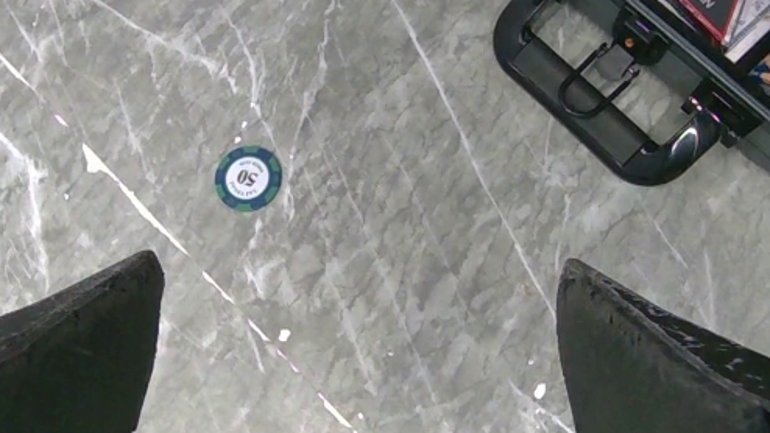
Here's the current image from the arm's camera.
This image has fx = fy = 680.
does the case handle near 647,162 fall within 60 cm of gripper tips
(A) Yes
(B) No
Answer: A
